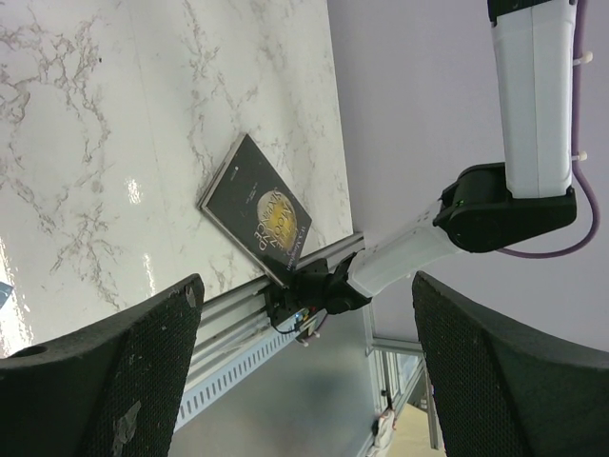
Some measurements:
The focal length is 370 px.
Question: Hey, which is nearer the camera, the surface at (387,401) or the surface at (516,292)? Tell me briefly.
Answer: Going with the surface at (516,292).

Question: Tell me the distance from the viewpoint to the surface at (227,364). Give it in centimetres. Tell me briefly.
Answer: Roughly 54.1 centimetres from the viewpoint.

Question: Given the surface at (507,417) and the surface at (280,315), return the one farther from the camera. Tell me briefly.
Answer: Looks like the surface at (280,315).

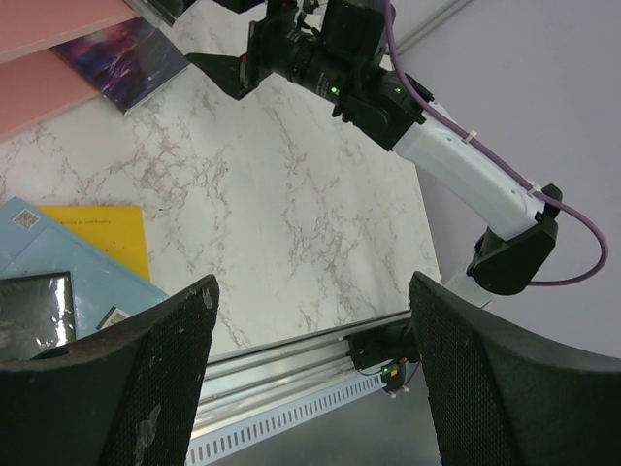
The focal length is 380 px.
Question: Hey, which is nearer the camera, the surface at (305,211) or the surface at (405,137)? Tell me briefly.
Answer: Going with the surface at (405,137).

Question: Tell me the distance from the viewpoint to the surface at (245,122). Give it in centimetres. Tell me briefly.
Answer: Roughly 71.3 centimetres from the viewpoint.

Question: Given the surface at (203,87) and the surface at (140,429), return the one farther from the camera. Tell me briefly.
Answer: Looks like the surface at (203,87).

